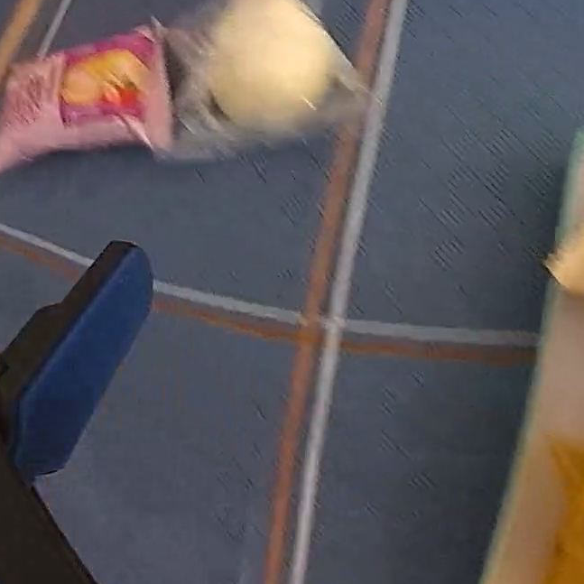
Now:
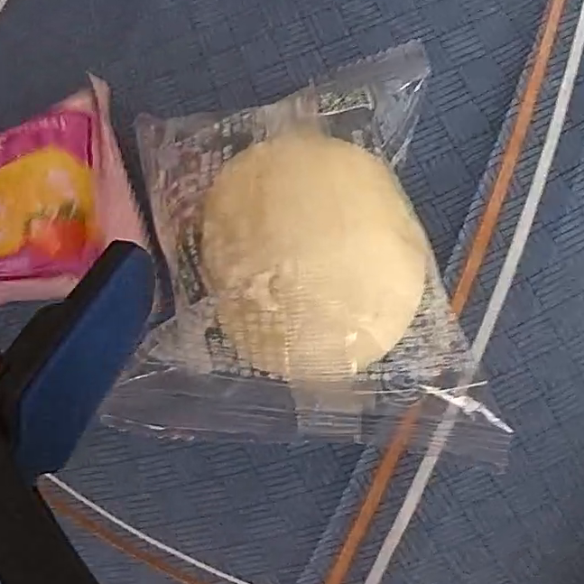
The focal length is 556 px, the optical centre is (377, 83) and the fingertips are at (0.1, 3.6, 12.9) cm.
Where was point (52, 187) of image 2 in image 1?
[120, 69]
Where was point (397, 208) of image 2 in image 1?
[315, 28]
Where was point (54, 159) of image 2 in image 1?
[122, 55]
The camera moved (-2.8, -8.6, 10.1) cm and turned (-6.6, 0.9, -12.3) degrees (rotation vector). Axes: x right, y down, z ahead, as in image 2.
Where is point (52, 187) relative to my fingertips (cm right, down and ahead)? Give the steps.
Same point in image 1: (120, 69)
Lens distortion: too large to triangulate
Depth ≈ 11.8 cm
Right of the camera ≈ -8.0 cm
Down from the camera ≈ 2.5 cm
Offset = (right, down, depth) − fingertips = (-8.0, 2.5, 11.8) − (0.1, 3.6, 12.9) = (-8.1, -1.1, -1.1) cm
Between the fingers? no
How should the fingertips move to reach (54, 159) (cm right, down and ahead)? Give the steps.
Same point in image 1: (122, 55)
Lens distortion: too large to triangulate
Depth ≈ 12.3 cm
Right of the camera ≈ -8.2 cm
Down from the camera ≈ 1.9 cm
Offset = (right, down, depth) − fingertips = (-8.2, 1.9, 12.3) − (0.1, 3.6, 12.9) = (-8.3, -1.7, -0.6) cm
Between the fingers? no
